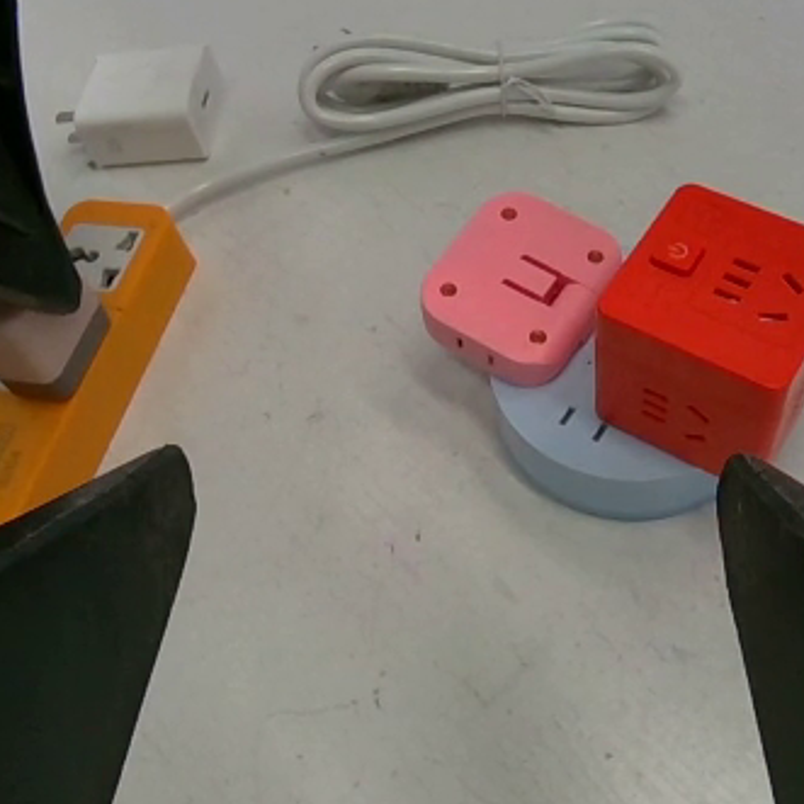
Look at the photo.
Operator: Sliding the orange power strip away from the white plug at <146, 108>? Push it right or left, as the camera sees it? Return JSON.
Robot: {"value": "left"}
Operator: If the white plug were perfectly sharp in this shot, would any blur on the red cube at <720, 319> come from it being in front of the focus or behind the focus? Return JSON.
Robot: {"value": "in front of the focus"}
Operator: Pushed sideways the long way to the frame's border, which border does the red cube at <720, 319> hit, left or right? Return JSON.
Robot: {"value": "left"}
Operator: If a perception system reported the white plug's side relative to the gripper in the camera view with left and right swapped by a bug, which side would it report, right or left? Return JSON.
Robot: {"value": "right"}
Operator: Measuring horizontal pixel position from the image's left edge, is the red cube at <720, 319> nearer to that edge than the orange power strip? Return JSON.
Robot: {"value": "no"}
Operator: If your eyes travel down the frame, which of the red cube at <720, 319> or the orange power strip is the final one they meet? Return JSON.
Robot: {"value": "the orange power strip"}
